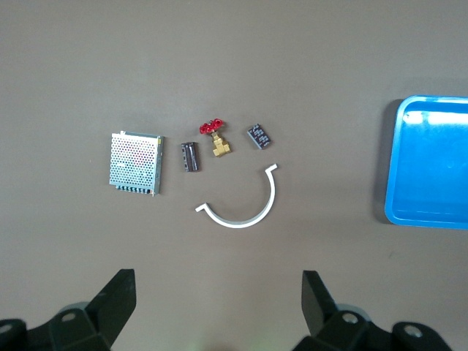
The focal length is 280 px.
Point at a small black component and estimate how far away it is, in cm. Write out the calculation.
Pixel: (189, 148)
Edge pixels: (188, 142), (192, 171)
Apparent size = sqrt((192 - 188)^2 + (171 - 142)^2) = 29 px
True size ≈ 6.2 cm
Distance from the camera = focal length * true size / apparent size = 280 * 6.2 / 29 = 59.9 cm
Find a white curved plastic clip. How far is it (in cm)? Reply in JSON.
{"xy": [241, 224], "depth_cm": 62.0}
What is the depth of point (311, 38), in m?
0.578
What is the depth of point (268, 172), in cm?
59.8
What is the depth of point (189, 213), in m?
0.643
